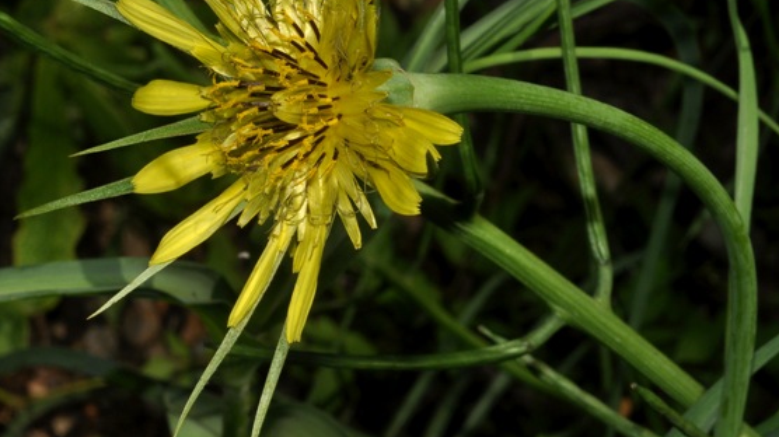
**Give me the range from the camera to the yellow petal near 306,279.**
18.8 cm

